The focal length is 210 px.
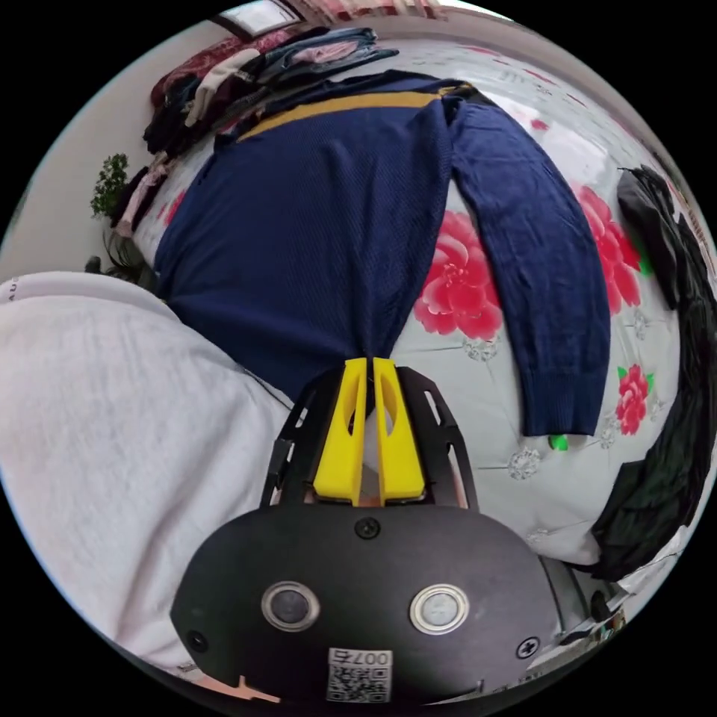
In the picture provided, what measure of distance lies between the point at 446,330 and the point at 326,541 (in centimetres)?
17.0

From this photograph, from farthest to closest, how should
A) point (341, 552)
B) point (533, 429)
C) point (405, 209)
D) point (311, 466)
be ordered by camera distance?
point (405, 209)
point (533, 429)
point (311, 466)
point (341, 552)

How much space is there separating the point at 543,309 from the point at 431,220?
0.439ft

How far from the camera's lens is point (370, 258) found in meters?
0.172

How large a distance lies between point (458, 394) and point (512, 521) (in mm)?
159

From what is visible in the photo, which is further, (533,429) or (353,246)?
(353,246)

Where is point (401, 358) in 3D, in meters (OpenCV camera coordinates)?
(0.037, -0.007, 0.179)

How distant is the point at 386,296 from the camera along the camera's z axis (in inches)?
6.82

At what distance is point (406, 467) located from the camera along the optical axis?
6.4cm

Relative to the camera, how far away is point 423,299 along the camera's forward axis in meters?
0.176

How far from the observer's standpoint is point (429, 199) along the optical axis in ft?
0.538

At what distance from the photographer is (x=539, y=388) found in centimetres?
13.9

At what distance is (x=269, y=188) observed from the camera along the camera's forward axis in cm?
21.6

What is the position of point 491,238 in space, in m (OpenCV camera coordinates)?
(0.127, -0.122, 0.154)

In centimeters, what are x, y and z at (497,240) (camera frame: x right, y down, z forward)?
(13.2, -12.1, 15.2)

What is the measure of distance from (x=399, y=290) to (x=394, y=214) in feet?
0.273

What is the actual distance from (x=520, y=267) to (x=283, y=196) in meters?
0.287

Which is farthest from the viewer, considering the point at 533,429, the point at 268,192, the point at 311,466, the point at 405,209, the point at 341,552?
the point at 268,192

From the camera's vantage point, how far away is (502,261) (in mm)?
152

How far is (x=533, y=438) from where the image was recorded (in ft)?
0.466

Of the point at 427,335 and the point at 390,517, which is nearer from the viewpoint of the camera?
the point at 390,517

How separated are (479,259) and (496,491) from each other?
0.708ft
